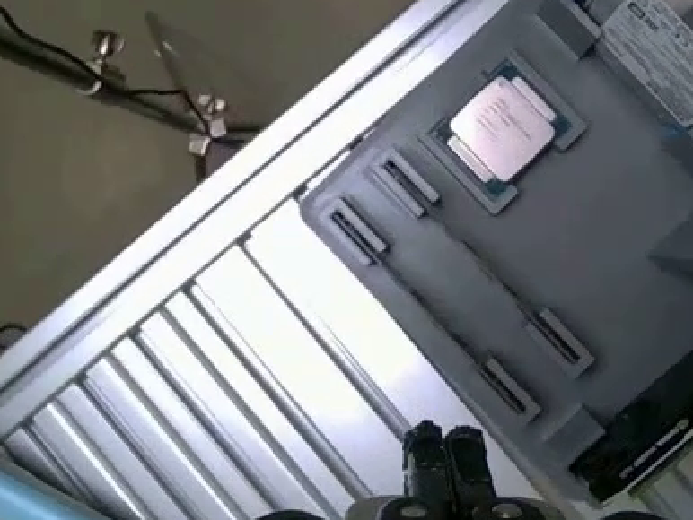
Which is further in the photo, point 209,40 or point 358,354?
point 209,40

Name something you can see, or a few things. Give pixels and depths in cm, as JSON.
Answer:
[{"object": "grey parts tray", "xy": [622, 230], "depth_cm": 35.1}, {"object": "silver processor chip", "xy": [505, 128], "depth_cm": 34.4}]

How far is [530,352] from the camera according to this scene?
1.163 feet

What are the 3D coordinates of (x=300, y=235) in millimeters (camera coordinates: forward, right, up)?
(379, -24, 13)

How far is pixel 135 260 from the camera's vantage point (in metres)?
0.386

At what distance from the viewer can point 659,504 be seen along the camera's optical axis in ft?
1.191

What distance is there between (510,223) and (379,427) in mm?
128

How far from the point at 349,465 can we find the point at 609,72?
24.5 cm

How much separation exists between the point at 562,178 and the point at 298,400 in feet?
0.593

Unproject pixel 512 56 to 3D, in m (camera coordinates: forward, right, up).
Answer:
(0.347, 0.083, 0.101)

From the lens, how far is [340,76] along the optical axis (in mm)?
373

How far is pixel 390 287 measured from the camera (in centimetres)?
36.7

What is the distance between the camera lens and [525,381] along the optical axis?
0.355 metres

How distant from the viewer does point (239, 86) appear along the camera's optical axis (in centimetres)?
121.3

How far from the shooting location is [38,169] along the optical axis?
126.5 centimetres

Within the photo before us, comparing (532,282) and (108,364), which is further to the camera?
(108,364)

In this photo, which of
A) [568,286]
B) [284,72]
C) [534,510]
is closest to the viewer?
[534,510]

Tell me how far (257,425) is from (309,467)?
36 mm
